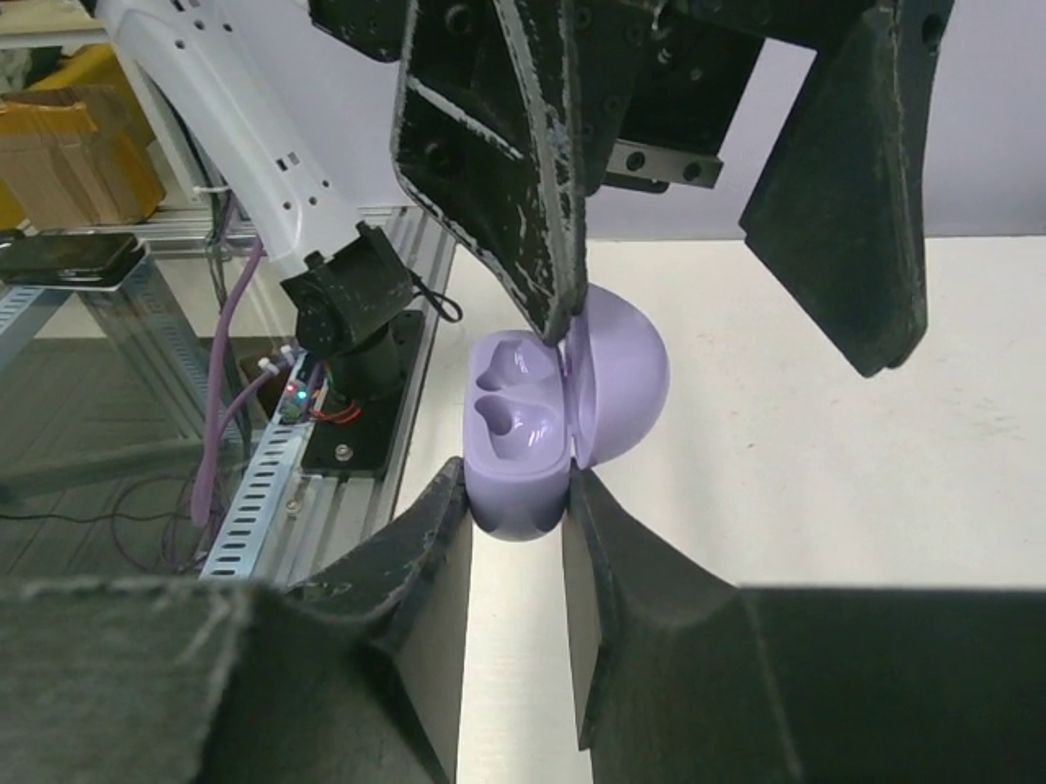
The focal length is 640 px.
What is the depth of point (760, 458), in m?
0.49
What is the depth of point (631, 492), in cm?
47.5
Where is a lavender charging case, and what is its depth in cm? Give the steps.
Location: (582, 400)
Opposite edges: (466, 483), (637, 313)
Size in the image = √((637 − 466)² + (483 − 313)²) = 241 px
Actual size ≈ 4.6 cm
Depth = focal length × actual size ÷ size in the image = 640 × 4.6 ÷ 241 = 12.2 cm
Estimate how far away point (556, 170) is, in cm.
11.3
